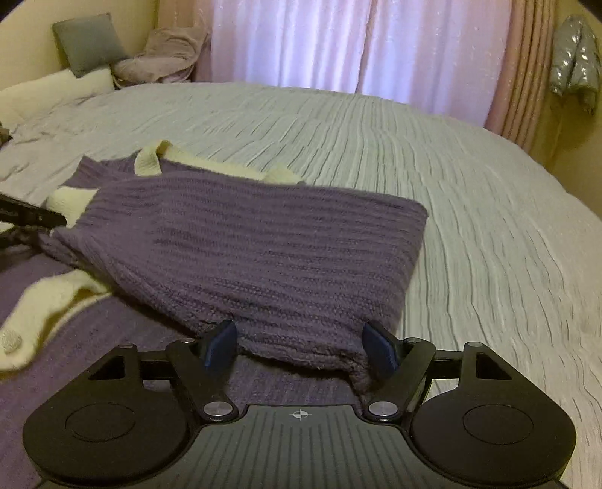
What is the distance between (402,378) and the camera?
2.75 inches

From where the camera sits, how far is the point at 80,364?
0.355 ft

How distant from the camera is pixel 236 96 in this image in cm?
73.3

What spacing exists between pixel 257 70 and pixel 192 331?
58.59 inches

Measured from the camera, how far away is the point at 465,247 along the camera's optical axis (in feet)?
0.812

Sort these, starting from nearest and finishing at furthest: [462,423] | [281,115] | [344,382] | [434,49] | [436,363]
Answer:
[462,423] < [436,363] < [344,382] < [281,115] < [434,49]

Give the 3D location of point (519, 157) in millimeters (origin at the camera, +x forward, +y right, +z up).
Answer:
(660, 701, 329)

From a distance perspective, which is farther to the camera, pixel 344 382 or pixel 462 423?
pixel 344 382

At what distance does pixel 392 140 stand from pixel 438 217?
0.999 ft

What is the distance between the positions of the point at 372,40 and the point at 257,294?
4.929 ft

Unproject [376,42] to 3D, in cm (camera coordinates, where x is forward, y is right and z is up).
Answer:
(107.2, 37.8, 110.0)

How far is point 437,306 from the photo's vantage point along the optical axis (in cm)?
18.2

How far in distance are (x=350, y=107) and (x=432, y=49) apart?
34.68 inches

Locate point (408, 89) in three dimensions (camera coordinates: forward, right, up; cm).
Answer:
(120.4, 55.6, 89.3)

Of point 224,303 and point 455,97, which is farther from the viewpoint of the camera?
point 455,97

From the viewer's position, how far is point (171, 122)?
0.509 meters

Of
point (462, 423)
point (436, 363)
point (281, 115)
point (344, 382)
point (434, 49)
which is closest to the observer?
point (462, 423)

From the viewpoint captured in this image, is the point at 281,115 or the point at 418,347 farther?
the point at 281,115

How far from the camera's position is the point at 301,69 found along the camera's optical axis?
1.203m

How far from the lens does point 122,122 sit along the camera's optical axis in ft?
1.721

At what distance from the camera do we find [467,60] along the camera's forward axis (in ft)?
3.310

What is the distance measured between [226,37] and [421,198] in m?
1.438

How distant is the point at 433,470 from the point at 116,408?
7.1 centimetres
